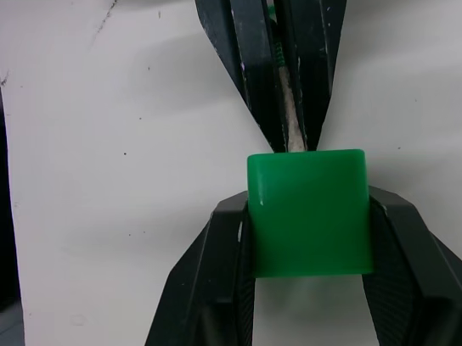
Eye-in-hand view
Quick check: width of the dark green block at (310,213) in centimeters? Reply in plain English.
That'd be about 2.8 cm.
Checking: how far is the dark green block at (310,213) from my camera right now in centimeters? Reply in plain English.
Around 7.7 cm.
